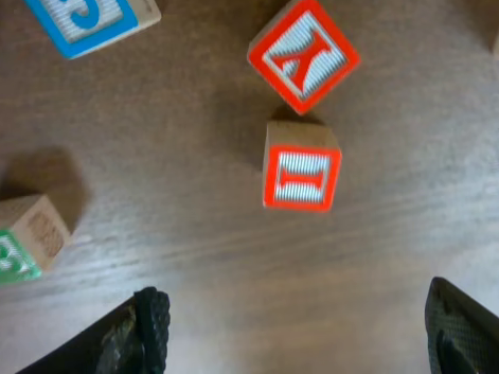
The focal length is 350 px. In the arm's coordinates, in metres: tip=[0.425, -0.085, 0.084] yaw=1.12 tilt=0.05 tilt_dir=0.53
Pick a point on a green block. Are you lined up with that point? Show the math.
Green block: at (1, 263)
Spot straight below the gripper: (277, 195)
Offset right in the image: about -0.131 m
Offset up in the image: about -0.035 m
Image right, in the arm's axes = (cos(yaw), sin(yaw)) = (cos(1.12), sin(1.12)) = (0.436, 0.900)
Image up, in the arm's axes = (-sin(yaw), cos(yaw)) = (-0.900, 0.436)
Move = offset right * image right + offset up * image up = -0.131 * (0.436, 0.900) + (-0.035) * (-0.900, 0.436) = (-0.026, -0.133) m
Goal = tip + move = (0.425, -0.085) + (-0.026, -0.133) = (0.399, -0.218) m
Length of the move = sqrt((-0.026)^2 + (-0.133)^2) = 0.136 m
Lined up (within 0.02 m)? 0.136 >= 0.02, so no
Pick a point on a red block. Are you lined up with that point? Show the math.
Red block: at (302, 158)
Spot straight below the gripper: (277, 195)
Offset right in the image: about 0.010 m
Offset up in the image: about 0.017 m
Image right, in the arm's axes = (cos(yaw), sin(yaw)) = (cos(1.12), sin(1.12)) = (0.436, 0.900)
Image up, in the arm's axes = (-sin(yaw), cos(yaw)) = (-0.900, 0.436)
Move = offset right * image right + offset up * image up = 0.010 * (0.436, 0.900) + 0.017 * (-0.900, 0.436) = (-0.011, 0.016) m
Goal = tip + move = (0.425, -0.085) + (-0.011, 0.016) = (0.414, -0.069) m
Length of the move = sqrt((-0.011)^2 + 0.016^2) = 0.019 m
Lined up (within 0.02 m)? 0.019 < 0.02, so yes
